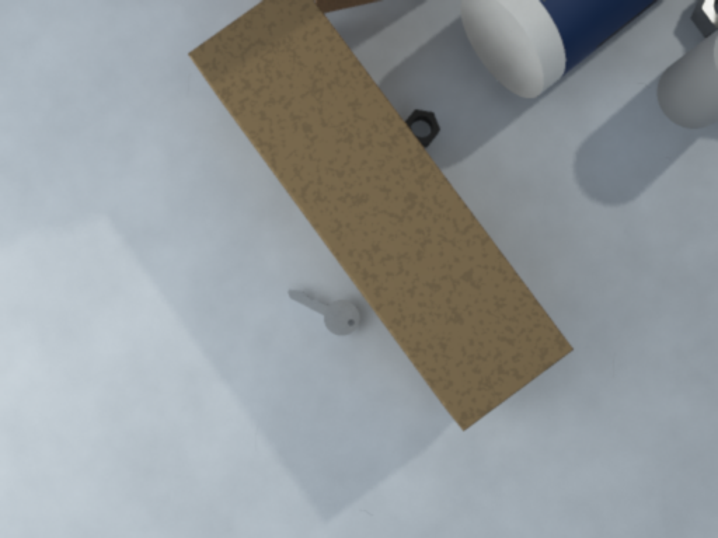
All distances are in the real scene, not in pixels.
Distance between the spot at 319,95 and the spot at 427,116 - 85 mm
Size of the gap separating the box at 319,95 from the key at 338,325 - 7 mm
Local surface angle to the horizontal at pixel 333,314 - 1 degree
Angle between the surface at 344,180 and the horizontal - 0 degrees
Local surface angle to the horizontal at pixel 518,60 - 90 degrees
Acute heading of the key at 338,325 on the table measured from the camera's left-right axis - 36 degrees
